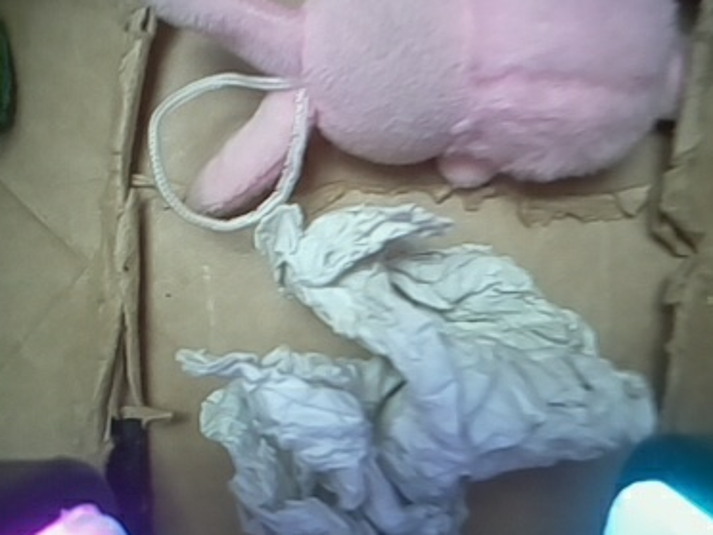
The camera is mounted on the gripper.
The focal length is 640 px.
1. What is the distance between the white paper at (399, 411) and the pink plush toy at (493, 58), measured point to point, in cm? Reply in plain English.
That's roughly 5.4 cm.
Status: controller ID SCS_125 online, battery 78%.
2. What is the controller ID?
The controller ID is SCS_125.
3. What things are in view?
A pink plush toy, a white cord loop, crumpled white paper, brown cardboard and the gripper's fingertips.
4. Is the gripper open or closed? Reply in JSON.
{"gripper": "open"}
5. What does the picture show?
A pink plush toy with a white cord loop lies above a crumpled piece of white paper on brown cardboard, with two gripper fingertips at the lower corners.
